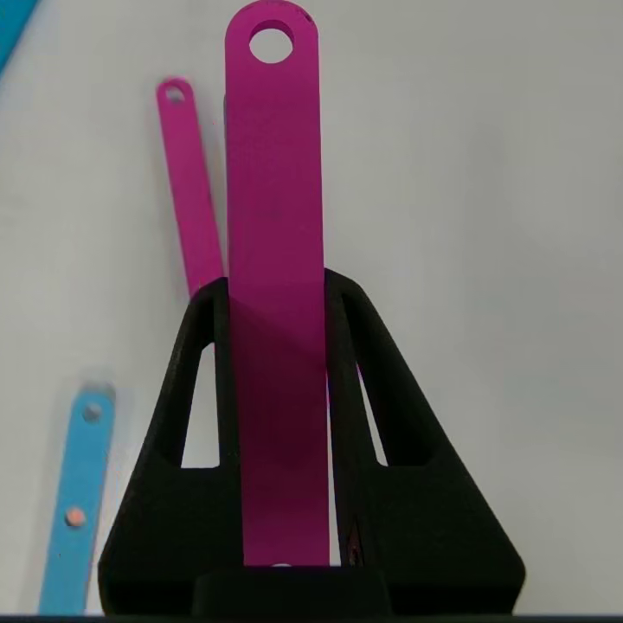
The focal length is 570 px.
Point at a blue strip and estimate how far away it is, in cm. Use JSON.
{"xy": [93, 405], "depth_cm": 27.5}
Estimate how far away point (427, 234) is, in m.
0.312
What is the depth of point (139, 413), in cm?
28.4
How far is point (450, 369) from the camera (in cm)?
30.3
